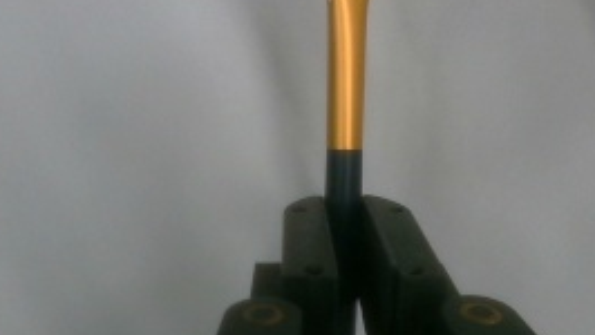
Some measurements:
I'd like the distance from the camera to point (222, 211).
Answer: About 14.2 cm
Now find how far point (318, 231) is from point (142, 224).
Answer: About 7.5 cm
How far from the camera would you say point (350, 79) is?
Answer: About 8.3 cm
Depth check: is point (397, 195) in front of point (347, 260) from the camera's point of view? (yes/no)
Answer: No
Can you tell how far point (318, 231) is from the camera?
Answer: About 8.5 cm
Point (184, 202) — depth?
Answer: About 14.1 cm
Tell me the distance from the viewpoint to point (142, 224).
Answer: About 14.1 cm
